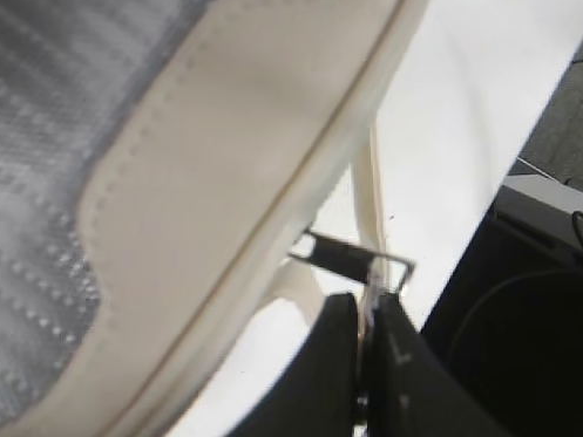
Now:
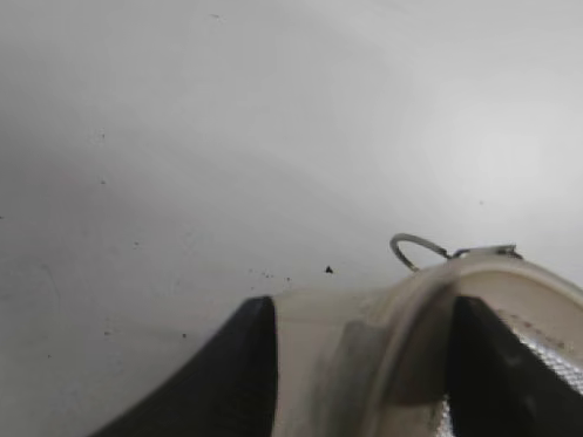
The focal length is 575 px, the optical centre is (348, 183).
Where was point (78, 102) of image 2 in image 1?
out of view
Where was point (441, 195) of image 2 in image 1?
out of view
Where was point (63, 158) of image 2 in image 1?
out of view
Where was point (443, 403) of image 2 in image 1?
on the gripper
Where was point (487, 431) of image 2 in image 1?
on the gripper
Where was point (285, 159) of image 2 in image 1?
out of view
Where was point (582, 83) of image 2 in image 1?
out of view
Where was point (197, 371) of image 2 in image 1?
on the gripper
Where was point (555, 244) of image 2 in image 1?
out of view
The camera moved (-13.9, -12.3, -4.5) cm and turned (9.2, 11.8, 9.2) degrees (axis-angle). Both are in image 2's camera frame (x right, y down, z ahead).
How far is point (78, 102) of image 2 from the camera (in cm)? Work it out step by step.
Same point in image 1: out of view, so can't triangulate
Depth by eye ≈ 24.4 cm
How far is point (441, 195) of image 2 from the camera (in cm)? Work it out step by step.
Same point in image 1: out of view, so can't triangulate
Depth by eye ≈ 29.8 cm
